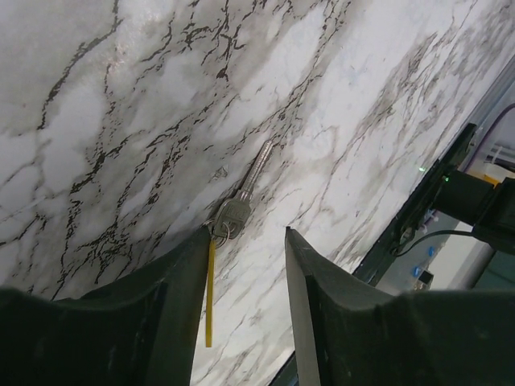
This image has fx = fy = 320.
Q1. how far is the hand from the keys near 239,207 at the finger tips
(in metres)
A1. About 0.017 m straight-line.

